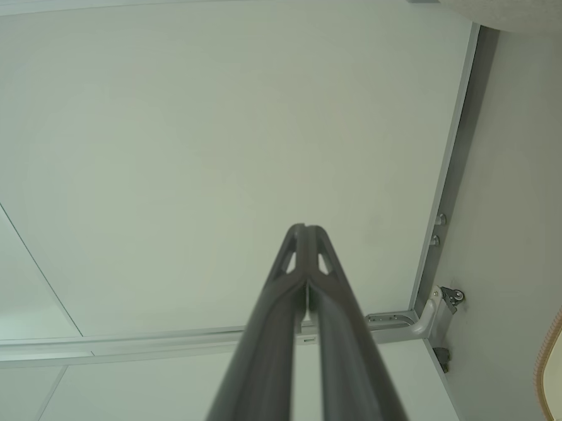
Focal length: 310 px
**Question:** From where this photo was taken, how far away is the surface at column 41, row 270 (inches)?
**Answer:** Approx. 38 inches

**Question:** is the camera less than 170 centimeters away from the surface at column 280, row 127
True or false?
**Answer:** True

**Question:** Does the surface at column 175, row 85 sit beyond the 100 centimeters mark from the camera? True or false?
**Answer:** False

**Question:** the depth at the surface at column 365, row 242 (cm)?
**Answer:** Approx. 94 centimeters

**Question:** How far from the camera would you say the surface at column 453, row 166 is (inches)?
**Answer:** Approx. 34 inches

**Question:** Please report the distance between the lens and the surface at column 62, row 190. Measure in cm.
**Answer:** Approx. 82 centimeters

